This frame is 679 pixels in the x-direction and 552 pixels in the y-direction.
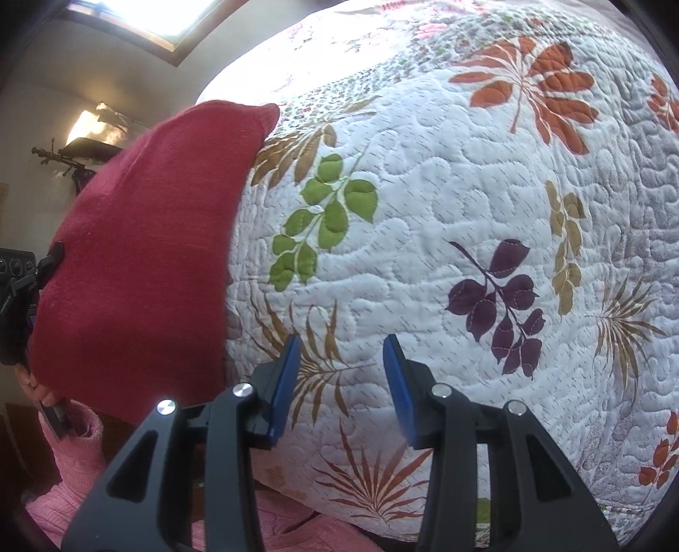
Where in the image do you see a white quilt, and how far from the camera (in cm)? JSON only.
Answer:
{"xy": [425, 191], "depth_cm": 14.3}

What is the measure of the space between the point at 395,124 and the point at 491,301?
0.132 m

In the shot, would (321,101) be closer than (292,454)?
No

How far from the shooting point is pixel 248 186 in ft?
0.723

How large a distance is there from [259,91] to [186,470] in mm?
1010

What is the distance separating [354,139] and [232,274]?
5.72 inches

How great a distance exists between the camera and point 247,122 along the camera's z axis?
0.221 meters

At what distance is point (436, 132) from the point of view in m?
0.141

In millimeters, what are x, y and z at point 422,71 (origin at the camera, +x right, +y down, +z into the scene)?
(94, -240, 218)

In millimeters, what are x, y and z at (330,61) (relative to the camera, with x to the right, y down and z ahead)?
(-28, -599, 531)

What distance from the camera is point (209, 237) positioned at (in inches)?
7.71

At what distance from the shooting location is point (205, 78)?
1483mm

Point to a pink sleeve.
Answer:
(72, 476)

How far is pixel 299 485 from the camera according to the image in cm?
16.7

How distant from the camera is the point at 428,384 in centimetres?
8.4

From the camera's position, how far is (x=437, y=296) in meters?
0.141

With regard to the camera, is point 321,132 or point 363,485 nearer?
point 363,485

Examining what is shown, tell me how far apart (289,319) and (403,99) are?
0.592 feet

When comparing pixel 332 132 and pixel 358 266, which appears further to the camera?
pixel 332 132
